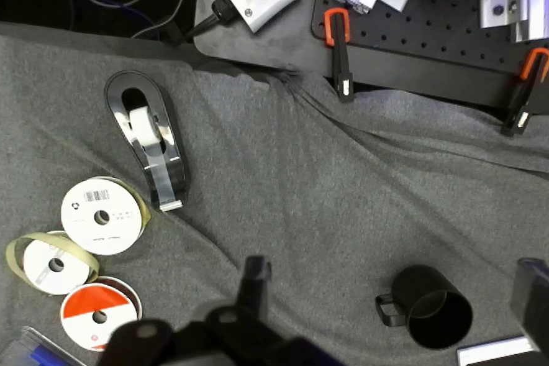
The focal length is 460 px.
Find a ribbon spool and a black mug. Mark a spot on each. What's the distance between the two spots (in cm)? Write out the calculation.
Ribbon spool: at (104, 210), depth ≈ 58.4 cm
Black mug: at (433, 308), depth ≈ 62.9 cm
Gap in the image plane ≈ 45.3 cm
Depth gap = 62.9 - 58.4 = 4.5 cm
Straight-line distance = √(gap in the image plane² + depth gap²) = √(45.3² + 4.5²) = 45.5 cm
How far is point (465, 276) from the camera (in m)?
0.656
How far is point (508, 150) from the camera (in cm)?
59.2
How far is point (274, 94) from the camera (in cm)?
57.4
